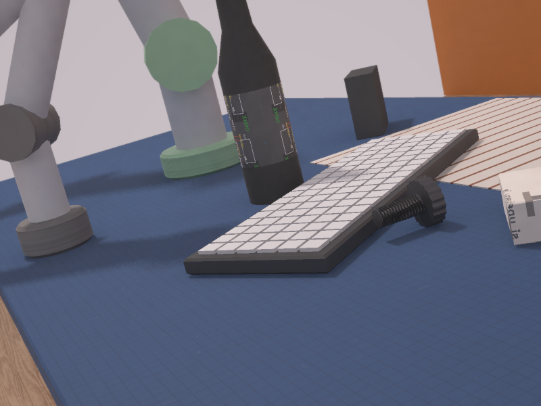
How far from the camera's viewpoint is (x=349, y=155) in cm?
81.0

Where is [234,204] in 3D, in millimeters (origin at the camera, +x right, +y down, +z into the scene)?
(-38, 1, 802)

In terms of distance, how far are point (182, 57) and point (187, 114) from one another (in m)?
0.076

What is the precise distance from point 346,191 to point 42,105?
0.320 m

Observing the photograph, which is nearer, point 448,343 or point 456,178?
point 448,343

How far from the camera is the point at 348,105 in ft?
4.244

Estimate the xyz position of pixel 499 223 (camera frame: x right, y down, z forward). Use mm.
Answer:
(167, 15, 551)

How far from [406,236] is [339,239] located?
0.182ft

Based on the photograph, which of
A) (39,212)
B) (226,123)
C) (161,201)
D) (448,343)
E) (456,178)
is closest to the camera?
(448,343)

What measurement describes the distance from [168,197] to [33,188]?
0.624 feet

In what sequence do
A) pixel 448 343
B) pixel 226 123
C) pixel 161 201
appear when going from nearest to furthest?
1. pixel 448 343
2. pixel 161 201
3. pixel 226 123

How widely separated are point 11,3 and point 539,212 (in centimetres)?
51.3

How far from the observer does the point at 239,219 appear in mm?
735

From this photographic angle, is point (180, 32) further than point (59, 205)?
Yes

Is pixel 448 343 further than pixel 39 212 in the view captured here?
No

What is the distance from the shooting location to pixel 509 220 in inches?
19.88

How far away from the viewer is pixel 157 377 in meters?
0.437

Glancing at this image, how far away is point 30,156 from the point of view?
2.490 ft

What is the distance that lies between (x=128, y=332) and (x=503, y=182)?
0.934 feet

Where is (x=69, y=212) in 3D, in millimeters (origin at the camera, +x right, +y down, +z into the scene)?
(-208, 10, 784)

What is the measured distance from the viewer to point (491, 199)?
1.997 feet

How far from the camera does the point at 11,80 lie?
2.429ft

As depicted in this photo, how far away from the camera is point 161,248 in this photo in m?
0.701
